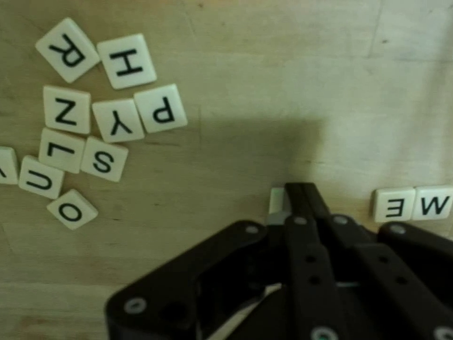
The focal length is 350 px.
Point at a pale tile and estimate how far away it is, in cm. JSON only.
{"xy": [276, 200], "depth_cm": 17.7}
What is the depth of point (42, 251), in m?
0.196
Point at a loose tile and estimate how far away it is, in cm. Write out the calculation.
Pixel: (62, 149)
Opposite edges: (40, 145), (81, 157)
Size in the image = √((81 - 40)² + (157 - 145)²) = 43 px
True size ≈ 1.9 cm
Distance = focal length × true size / size in the image = 350 × 1.9 / 43 = 15.5 cm
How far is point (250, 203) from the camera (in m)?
0.178
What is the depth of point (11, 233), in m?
0.189
